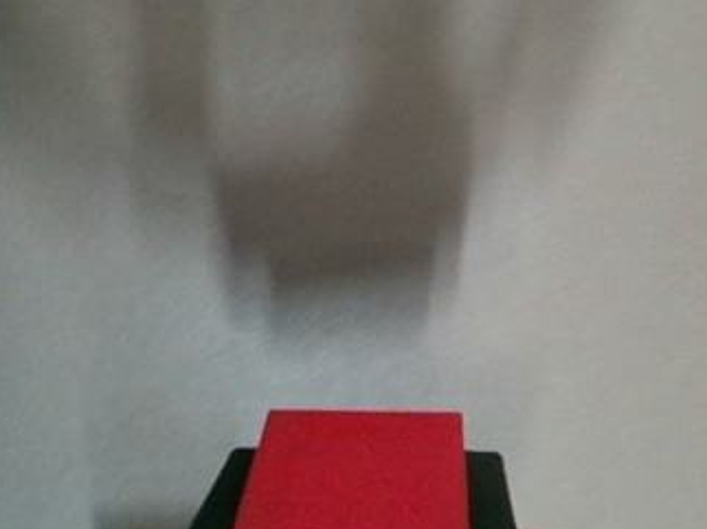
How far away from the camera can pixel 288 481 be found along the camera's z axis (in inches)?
5.27

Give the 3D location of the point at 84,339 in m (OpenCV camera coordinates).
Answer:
(-0.059, 0.016, 0.194)

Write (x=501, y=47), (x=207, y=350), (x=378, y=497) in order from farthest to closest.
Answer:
(x=207, y=350) → (x=501, y=47) → (x=378, y=497)

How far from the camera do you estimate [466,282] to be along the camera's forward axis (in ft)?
0.624

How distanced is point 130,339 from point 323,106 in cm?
7.0

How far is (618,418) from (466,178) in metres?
0.079

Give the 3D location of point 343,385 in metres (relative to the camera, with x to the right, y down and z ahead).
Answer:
(-0.002, 0.028, 0.203)

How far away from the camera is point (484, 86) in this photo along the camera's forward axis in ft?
0.537

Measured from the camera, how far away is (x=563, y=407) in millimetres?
209

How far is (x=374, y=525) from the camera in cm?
12.5

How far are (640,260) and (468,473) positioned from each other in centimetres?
6.9

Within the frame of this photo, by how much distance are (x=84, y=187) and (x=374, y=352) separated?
0.073 meters

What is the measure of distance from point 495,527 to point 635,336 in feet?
0.273

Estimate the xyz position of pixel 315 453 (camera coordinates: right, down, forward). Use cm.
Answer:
(-0.6, 3.0, 14.0)

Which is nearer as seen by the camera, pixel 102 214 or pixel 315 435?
pixel 315 435

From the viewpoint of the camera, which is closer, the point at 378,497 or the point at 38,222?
the point at 378,497

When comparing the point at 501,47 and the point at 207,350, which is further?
the point at 207,350

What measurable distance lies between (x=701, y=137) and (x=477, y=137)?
0.155 ft

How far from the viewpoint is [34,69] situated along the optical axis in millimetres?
161

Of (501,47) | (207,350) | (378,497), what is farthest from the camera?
(207,350)

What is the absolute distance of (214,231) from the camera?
0.181 meters

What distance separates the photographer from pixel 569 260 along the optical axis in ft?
0.615

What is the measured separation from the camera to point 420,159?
17.2 centimetres
